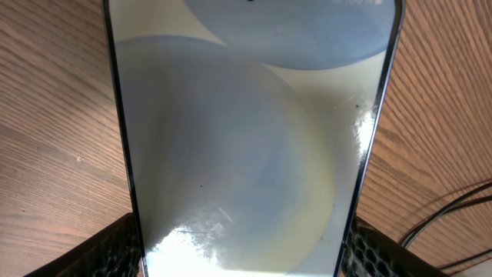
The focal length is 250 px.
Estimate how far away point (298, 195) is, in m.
0.079
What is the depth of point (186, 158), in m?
0.075
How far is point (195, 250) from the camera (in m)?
0.089
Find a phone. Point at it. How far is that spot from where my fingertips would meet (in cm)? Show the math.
Where the fingertips would meet: pixel (244, 227), depth ~ 9.5 cm
Phone: pixel (251, 78), depth ~ 6.6 cm
Forward = object depth - fingertip depth = 6.6 - 9.5 = -2.9 cm
Right of the fingertips ~ 0.2 cm
Down from the fingertips ~ -5.0 cm
Distance = sqrt(forward**2 + right**2 + down**2) = sqrt((-2.9)**2 + 0.2**2 + (-5.0)**2) = 5.8 cm
